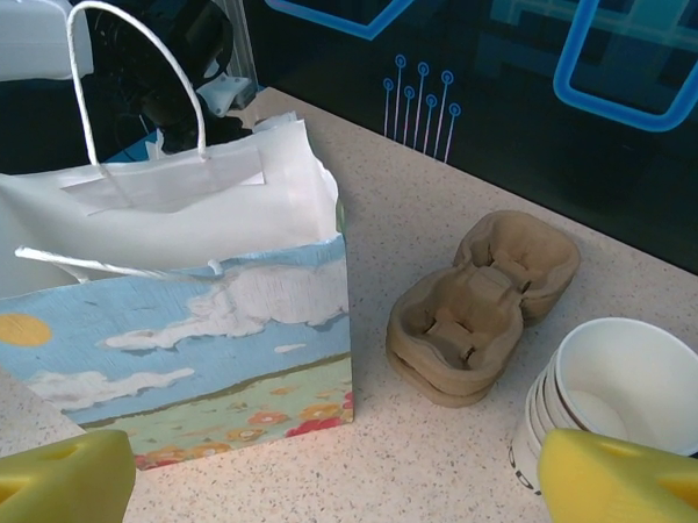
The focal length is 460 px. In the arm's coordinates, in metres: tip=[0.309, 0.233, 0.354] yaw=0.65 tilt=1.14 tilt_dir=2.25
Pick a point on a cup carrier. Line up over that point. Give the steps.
Cup carrier: pixel (477, 307)
Spot straight below the gripper: below the picture
Error right in the picture ~ 0.123 m
Error up in the picture ~ 0.218 m
Picture right, in the arm's axes = (cos(yaw), sin(yaw)) = (cos(0.65), sin(0.65)) = (0.796, 0.605)
Picture up, in the arm's axes = (-sin(yaw), cos(yaw)) = (-0.605, 0.796)
Move = error right * picture right + error up * picture up = 0.123 * (0.796, 0.605) + 0.218 * (-0.605, 0.796) = (-0.034, 0.248) m
New position = tip + move = (0.309, 0.233) + (-0.034, 0.248) = (0.275, 0.481) m
Distance to move = sqrt((-0.034)**2 + 0.248**2) = 0.250 m
Lined up before the move (within 0.02 m)? 0.250 >= 0.02, so no
